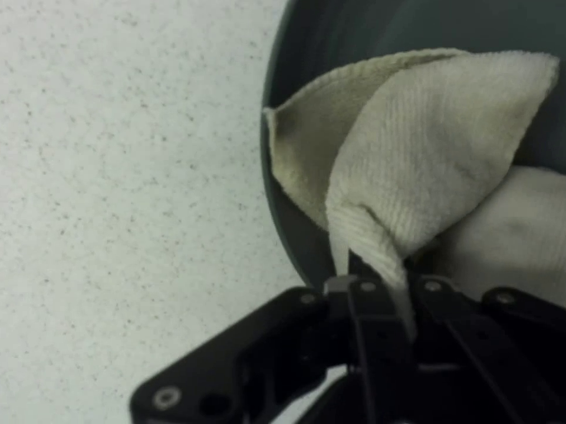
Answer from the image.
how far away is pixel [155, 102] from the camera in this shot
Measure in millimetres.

201 millimetres.

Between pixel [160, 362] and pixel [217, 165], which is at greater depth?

Pixel [160, 362].

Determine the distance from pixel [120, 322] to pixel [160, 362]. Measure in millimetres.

37 millimetres.

